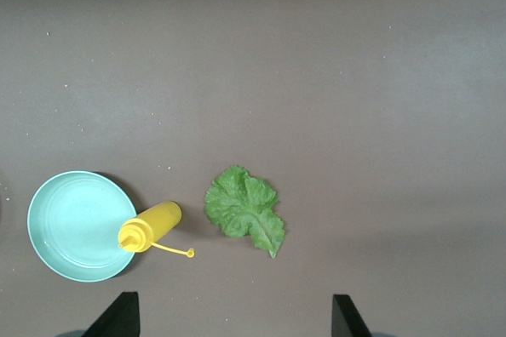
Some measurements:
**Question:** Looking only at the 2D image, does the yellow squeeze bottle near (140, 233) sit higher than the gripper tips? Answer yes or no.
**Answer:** yes

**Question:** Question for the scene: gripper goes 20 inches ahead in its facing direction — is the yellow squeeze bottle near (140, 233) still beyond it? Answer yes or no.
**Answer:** no

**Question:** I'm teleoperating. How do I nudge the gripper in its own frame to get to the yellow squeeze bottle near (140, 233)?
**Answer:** left by 5.6 inches, then down by 1.5 inches, then forward by 10.4 inches

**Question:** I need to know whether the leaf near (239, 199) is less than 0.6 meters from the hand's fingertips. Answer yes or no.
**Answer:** yes

